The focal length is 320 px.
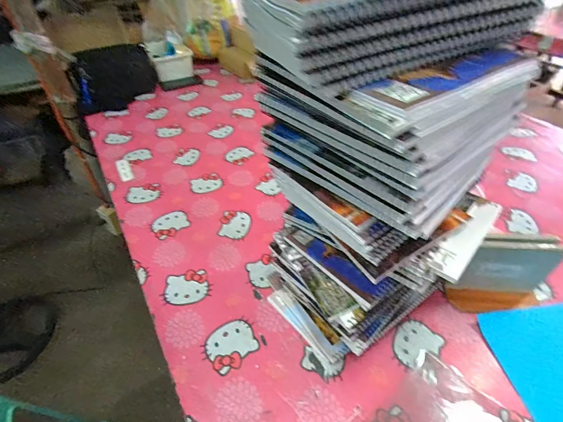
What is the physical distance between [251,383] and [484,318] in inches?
15.24

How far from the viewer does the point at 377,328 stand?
1.553 ft

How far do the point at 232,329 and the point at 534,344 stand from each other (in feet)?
1.57

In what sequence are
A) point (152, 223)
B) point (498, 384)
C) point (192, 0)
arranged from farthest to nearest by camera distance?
point (192, 0) → point (152, 223) → point (498, 384)

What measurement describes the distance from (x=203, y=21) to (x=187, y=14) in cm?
6.9

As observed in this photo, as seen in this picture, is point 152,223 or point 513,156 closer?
point 152,223

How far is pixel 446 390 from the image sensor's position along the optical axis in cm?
45.5

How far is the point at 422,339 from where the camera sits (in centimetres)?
50.7

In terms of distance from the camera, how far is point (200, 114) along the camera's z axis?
1089 mm

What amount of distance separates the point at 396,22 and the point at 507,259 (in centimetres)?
45.0

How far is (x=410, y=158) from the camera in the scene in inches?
8.94

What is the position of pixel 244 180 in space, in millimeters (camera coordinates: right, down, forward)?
(-95, -78, 831)

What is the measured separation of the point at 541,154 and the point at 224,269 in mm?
878

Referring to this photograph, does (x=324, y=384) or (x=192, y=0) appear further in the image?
(x=192, y=0)

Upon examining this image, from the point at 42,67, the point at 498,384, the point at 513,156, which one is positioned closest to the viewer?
the point at 498,384

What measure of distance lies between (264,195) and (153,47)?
89.9cm

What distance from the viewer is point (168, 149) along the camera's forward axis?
95.4 cm

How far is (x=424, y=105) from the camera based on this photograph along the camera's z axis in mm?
212

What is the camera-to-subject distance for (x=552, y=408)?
0.44 metres

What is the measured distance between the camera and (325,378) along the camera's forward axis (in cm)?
47.1

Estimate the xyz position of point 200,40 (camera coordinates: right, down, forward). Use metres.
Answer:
(-0.349, -0.737, 1.390)

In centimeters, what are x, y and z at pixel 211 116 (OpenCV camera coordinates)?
(-23.7, -31.9, 109.0)

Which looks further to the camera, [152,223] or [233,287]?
[152,223]
